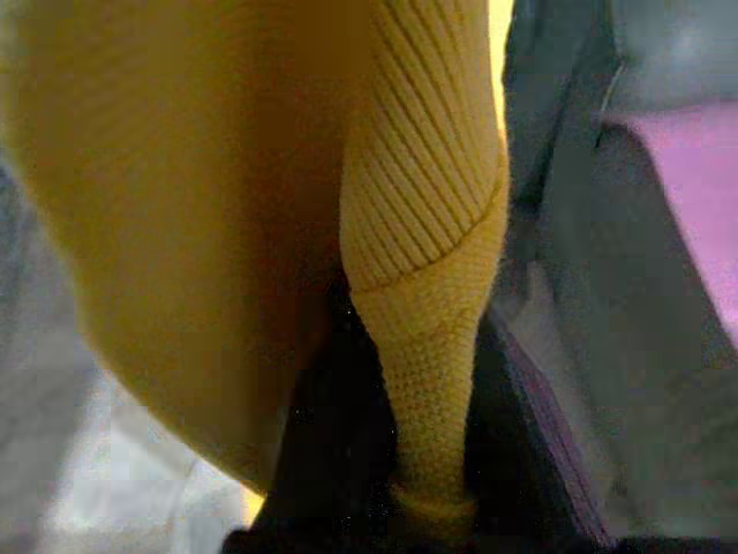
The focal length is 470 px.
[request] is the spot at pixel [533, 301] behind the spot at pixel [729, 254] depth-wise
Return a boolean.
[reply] true
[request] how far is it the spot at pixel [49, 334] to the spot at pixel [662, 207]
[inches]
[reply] 41.0 inches or so.
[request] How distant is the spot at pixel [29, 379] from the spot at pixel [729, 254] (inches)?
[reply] Roughly 42.1 inches in a straight line.
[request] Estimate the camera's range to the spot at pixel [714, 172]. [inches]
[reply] The spot at pixel [714, 172] sits about 18.1 inches away.
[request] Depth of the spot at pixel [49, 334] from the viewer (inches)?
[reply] About 35.8 inches from the camera.
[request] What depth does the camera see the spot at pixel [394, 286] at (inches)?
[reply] About 2.2 inches from the camera.
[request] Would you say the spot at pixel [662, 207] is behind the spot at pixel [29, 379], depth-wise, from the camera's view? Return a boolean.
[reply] false
